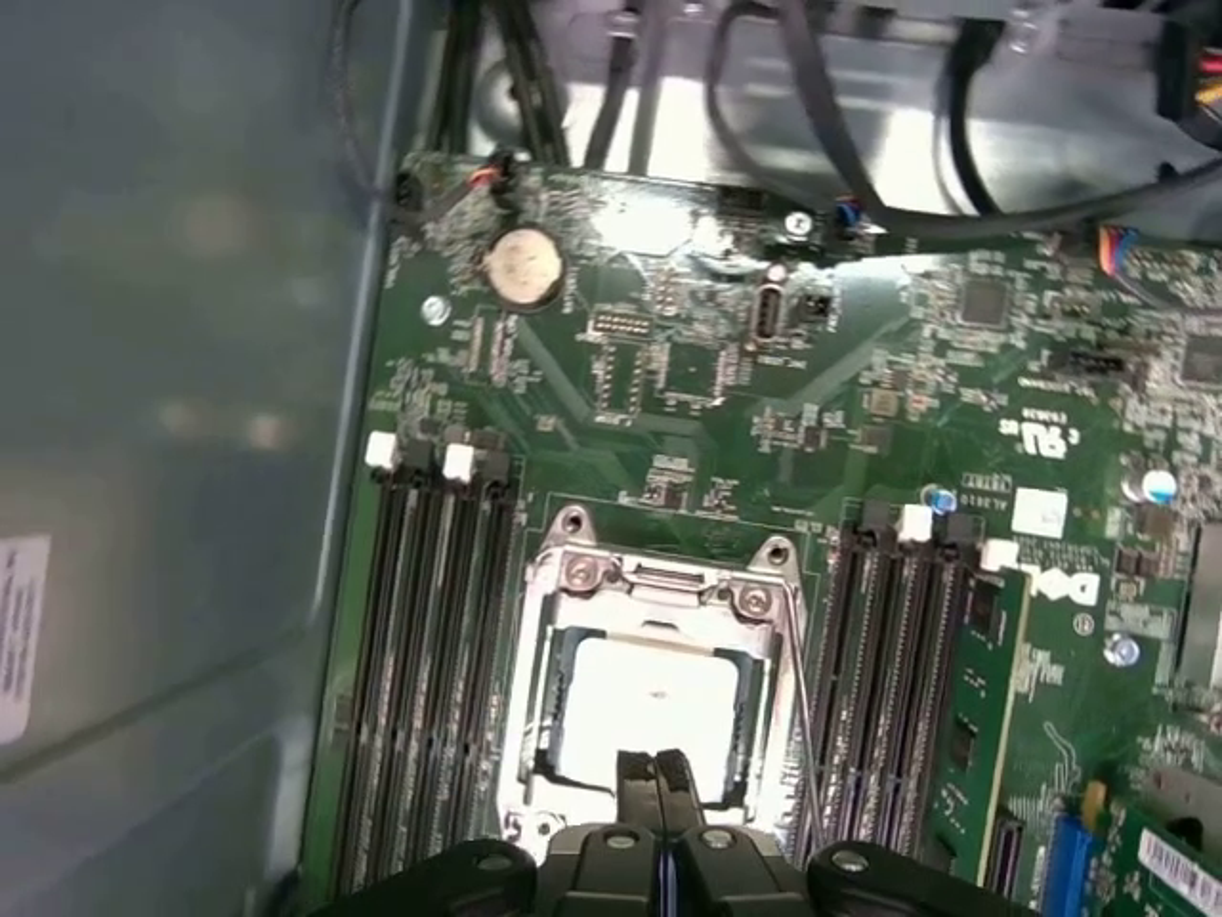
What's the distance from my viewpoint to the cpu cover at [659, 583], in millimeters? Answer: Roughly 199 millimeters.
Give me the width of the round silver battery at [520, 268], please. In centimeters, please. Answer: Looks like 2.1 centimeters.
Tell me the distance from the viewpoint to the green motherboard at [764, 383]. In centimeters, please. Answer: It's about 20.3 centimeters away.
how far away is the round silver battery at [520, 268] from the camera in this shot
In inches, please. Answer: 7.9 inches from the camera.
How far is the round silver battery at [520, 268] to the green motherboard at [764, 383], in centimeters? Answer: Approximately 7.2 centimeters.
